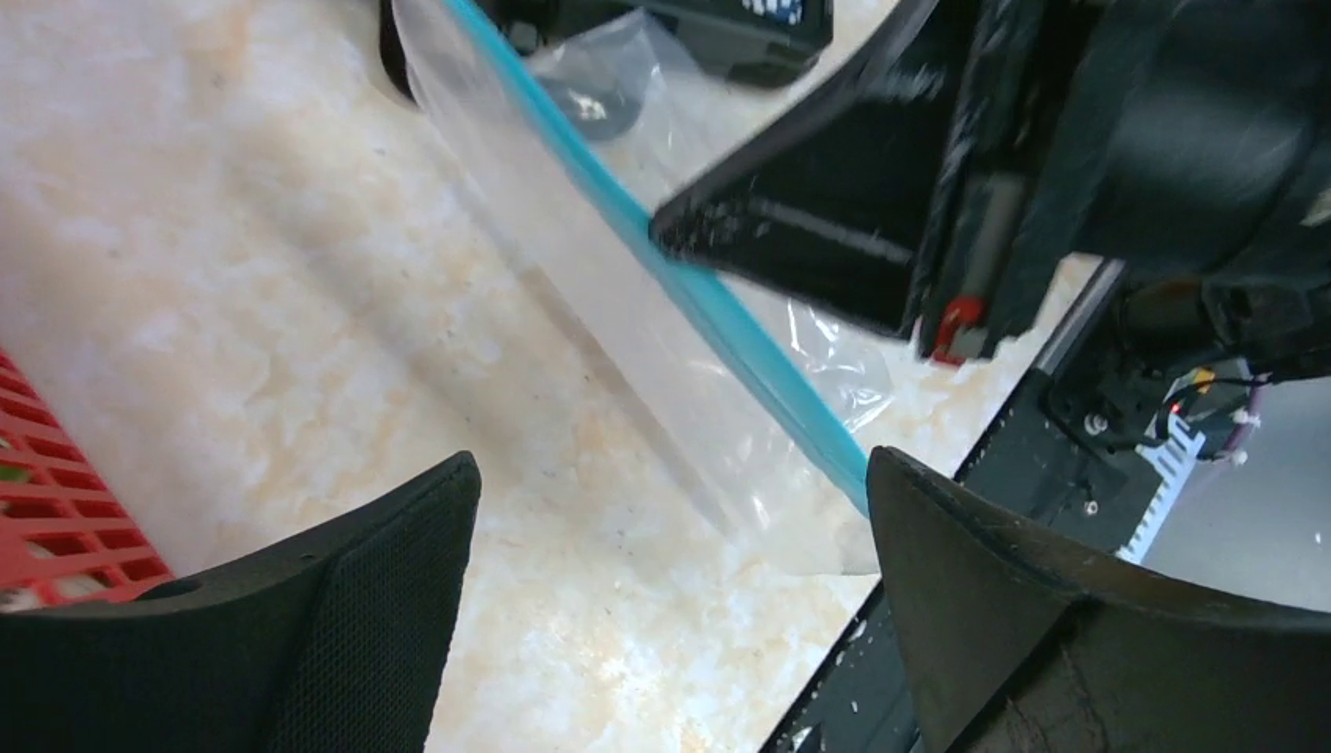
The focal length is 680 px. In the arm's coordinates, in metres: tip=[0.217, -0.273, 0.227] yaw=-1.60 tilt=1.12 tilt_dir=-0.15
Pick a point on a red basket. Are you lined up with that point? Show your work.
Red basket: at (76, 549)
Going straight down, the gripper lands at: (577, 509)
Gap right in the picture ≈ -0.181 m
Gap up in the picture ≈ -0.019 m
Picture right, in the arm's axes = (cos(yaw), sin(yaw)) = (cos(-1.60), sin(-1.60)) = (-0.029, -1.000)
Picture up, in the arm's axes = (-sin(yaw), cos(yaw)) = (1.000, -0.029)
Move = gap right × picture right + gap up × picture up = -0.181 × (-0.029, -1.000) + (-0.019) × (1.000, -0.029) = (-0.014, 0.182) m
Target = tip + move = (0.217, -0.273) + (-0.014, 0.182) = (0.203, -0.091) m
Length of the move = √((-0.014)² + 0.182²) = 0.183 m
Lined up (within 0.02 m)? 0.183 ≥ 0.02, so no
